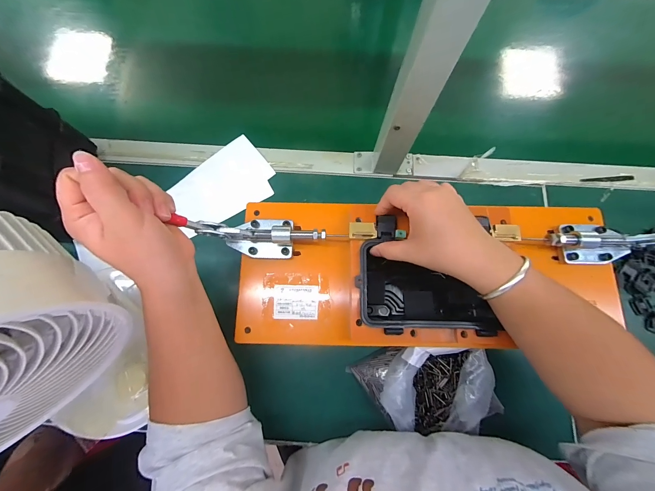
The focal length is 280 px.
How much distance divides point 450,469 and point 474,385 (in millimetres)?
110

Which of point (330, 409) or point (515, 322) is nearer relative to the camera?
point (515, 322)

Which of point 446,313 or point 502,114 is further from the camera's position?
point 502,114

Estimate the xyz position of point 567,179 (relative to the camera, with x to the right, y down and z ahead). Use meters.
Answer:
(0.404, -0.110, 0.465)

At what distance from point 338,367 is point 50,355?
1.007 ft

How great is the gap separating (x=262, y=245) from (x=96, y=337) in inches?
7.21

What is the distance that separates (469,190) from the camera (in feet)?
1.511

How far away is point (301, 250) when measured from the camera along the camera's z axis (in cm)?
35.7

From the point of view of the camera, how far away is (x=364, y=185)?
1.523 ft

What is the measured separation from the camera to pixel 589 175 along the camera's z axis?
0.466 metres

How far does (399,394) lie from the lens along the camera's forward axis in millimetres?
338

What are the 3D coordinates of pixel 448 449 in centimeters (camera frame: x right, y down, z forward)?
(12.3, 20.6, 28.0)

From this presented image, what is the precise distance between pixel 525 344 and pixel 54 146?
2.114ft

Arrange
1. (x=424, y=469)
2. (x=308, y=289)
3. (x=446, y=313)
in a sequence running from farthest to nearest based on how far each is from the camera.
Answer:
(x=446, y=313), (x=308, y=289), (x=424, y=469)

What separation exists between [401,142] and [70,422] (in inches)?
21.05

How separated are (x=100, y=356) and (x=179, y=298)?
0.112 metres

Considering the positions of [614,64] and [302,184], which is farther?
[614,64]

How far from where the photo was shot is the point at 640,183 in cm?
45.9

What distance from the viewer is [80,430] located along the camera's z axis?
0.327 meters

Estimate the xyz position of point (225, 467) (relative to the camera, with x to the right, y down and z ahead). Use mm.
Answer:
(-95, 208, 259)

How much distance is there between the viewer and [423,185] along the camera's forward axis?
0.951 ft

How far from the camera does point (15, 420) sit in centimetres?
23.5

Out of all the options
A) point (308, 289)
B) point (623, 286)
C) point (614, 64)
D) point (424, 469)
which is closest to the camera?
point (424, 469)
